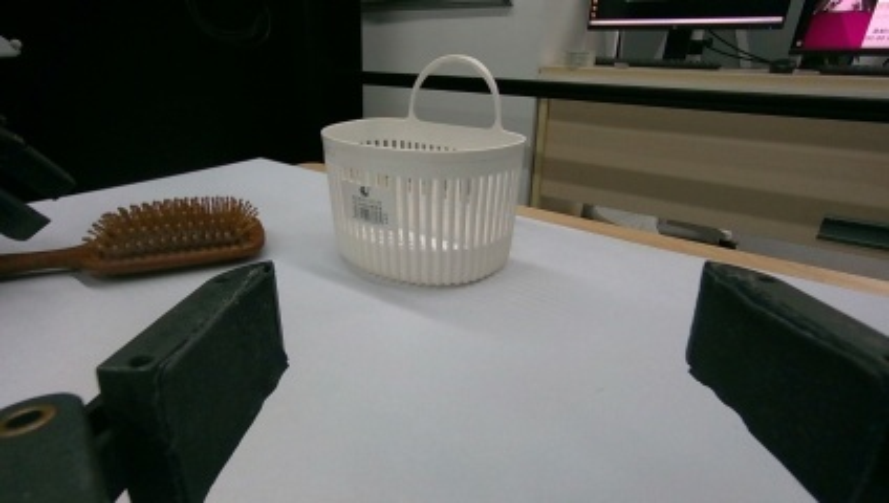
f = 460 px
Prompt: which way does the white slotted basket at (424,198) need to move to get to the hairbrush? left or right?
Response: left

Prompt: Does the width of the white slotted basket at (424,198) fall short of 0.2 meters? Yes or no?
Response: yes

